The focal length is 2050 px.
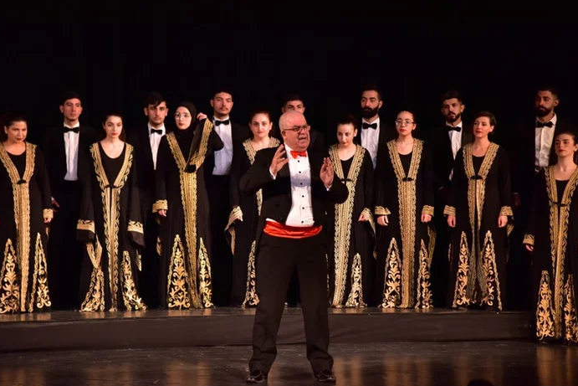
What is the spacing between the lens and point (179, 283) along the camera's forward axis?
1344 centimetres

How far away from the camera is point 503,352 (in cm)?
1185

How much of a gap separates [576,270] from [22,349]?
3.37 metres

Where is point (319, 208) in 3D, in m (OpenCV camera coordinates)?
(0.15, 0.07, 9.90)

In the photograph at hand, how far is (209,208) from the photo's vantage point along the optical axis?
553 inches

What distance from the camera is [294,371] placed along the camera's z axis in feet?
34.5

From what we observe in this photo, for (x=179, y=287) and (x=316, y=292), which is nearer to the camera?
(x=316, y=292)

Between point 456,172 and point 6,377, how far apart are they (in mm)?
4298

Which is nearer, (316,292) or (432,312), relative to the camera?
(316,292)

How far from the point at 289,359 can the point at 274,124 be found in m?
4.30

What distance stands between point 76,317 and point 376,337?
186cm

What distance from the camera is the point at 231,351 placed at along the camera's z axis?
12.0 m

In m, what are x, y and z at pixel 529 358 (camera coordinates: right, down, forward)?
(1.33, 0.92, 11.34)

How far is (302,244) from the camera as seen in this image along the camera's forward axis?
32.3 feet

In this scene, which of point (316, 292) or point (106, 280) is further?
point (106, 280)

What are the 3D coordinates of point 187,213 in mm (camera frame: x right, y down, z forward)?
(-671, 133, 13588)

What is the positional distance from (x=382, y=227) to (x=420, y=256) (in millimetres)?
345

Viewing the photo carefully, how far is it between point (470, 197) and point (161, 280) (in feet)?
6.93

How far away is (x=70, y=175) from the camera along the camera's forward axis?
45.9ft

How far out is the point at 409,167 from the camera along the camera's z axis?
45.1 ft

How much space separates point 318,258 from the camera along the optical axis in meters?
9.92
